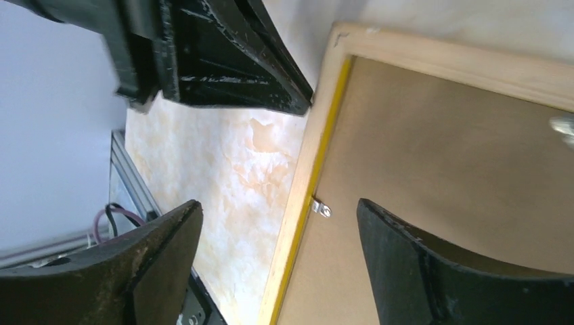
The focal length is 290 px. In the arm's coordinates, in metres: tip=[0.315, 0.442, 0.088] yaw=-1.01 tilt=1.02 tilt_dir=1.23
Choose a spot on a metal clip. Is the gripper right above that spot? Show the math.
Metal clip: pixel (319, 208)
Where the gripper would land: (344, 188)
Offset right in the image: about -0.020 m
Offset up in the image: about -0.017 m
Image right, in the arm's axes = (cos(yaw), sin(yaw)) = (cos(-1.01), sin(-1.01)) = (0.532, -0.847)
Image up, in the arm's axes = (-sin(yaw), cos(yaw)) = (0.847, 0.532)
Move = offset right * image right + offset up * image up = -0.020 * (0.532, -0.847) + (-0.017) * (0.847, 0.532) = (-0.025, 0.008) m
Goal = tip + move = (0.315, 0.442) + (-0.025, 0.008) = (0.290, 0.450) m
Distance to move = sqrt((-0.025)^2 + 0.008^2) = 0.026 m
Lined up (within 0.02 m)? 0.026 >= 0.02, so no
